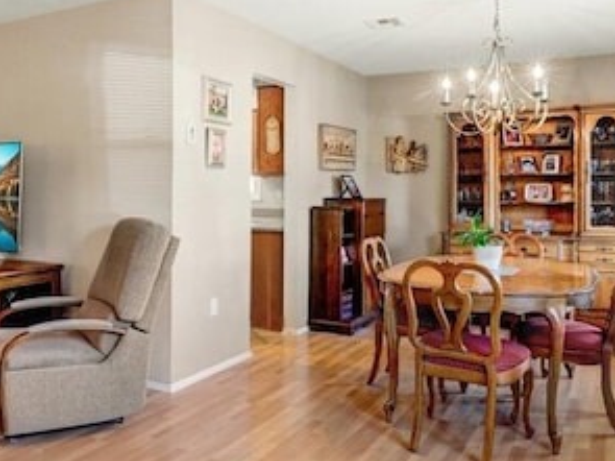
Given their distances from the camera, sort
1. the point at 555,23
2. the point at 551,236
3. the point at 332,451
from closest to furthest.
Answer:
the point at 332,451 → the point at 555,23 → the point at 551,236

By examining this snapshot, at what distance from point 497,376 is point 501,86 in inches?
94.8

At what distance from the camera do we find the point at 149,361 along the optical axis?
12.3ft

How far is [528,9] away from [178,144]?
2.51m

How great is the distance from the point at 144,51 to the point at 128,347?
5.94 feet

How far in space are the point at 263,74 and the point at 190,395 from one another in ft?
7.94

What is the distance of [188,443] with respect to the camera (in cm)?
313

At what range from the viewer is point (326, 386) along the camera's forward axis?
4.12 m

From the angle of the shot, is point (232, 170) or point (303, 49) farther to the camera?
point (303, 49)

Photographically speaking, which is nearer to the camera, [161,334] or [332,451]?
[332,451]

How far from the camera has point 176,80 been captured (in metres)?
3.76

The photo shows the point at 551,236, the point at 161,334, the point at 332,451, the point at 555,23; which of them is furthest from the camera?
the point at 551,236

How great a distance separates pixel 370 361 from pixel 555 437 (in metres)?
1.68

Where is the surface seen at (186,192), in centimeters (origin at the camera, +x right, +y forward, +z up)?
(-78, 393, 24)

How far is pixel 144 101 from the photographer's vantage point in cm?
380

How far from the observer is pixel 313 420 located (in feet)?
11.6

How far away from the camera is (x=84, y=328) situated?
3083 millimetres

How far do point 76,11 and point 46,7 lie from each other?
0.64 ft

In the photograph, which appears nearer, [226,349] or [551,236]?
[226,349]

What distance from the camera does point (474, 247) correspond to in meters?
3.97

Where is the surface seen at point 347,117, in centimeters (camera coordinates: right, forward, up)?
(36, 629, 112)

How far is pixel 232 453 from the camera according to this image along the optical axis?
3042mm

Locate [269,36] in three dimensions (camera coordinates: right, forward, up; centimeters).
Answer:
(-31, 481, 150)
